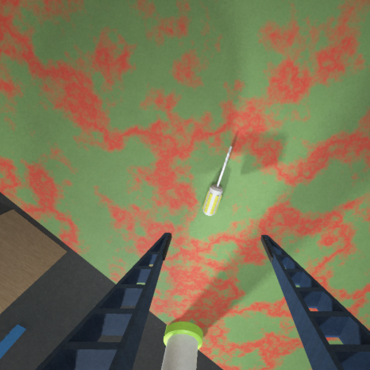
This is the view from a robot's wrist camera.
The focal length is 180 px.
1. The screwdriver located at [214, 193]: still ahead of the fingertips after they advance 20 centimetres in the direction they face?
No
